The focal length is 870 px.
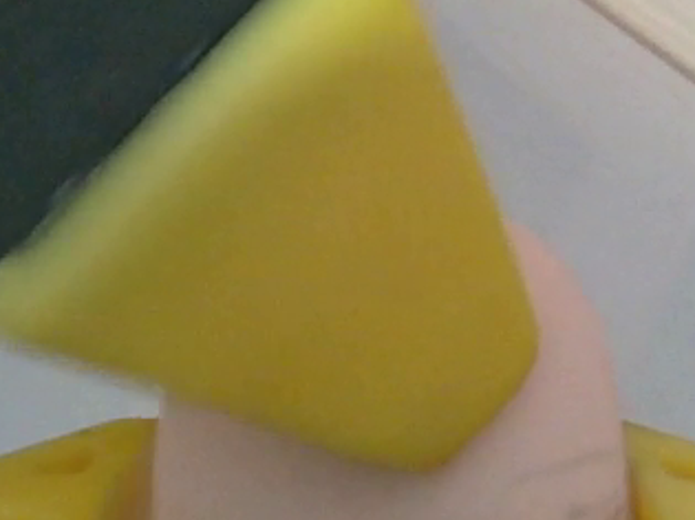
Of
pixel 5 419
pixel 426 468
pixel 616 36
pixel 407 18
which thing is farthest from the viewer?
pixel 616 36

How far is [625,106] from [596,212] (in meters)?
0.129

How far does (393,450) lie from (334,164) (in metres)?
0.026

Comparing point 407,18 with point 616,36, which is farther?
point 616,36

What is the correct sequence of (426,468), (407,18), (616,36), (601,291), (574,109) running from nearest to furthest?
(407,18)
(426,468)
(601,291)
(574,109)
(616,36)

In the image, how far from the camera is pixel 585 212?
532 mm

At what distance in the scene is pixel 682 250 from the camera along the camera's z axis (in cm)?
52.1

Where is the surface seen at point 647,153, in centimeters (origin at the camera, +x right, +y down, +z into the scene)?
(20.6, -7.3, 58.5)

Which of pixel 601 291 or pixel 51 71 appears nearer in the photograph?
pixel 51 71

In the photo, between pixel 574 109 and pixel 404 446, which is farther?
pixel 574 109

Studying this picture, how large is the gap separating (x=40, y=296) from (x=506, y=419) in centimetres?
4.1

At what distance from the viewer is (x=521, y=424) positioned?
0.247 feet

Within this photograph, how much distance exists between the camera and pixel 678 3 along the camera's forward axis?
0.665 meters

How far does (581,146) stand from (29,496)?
54.5cm

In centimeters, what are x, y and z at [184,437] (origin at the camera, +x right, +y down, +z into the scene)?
(-1.4, 1.5, 7.7)

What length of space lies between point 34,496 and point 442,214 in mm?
44

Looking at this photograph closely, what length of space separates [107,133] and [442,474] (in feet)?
0.132

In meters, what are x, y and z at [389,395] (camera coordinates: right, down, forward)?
(0.003, 0.010, 0.065)

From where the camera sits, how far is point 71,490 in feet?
0.254

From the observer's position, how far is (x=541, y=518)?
0.073 m

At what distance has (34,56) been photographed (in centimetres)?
5.3

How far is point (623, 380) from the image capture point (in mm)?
446

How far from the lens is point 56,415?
38.6 centimetres
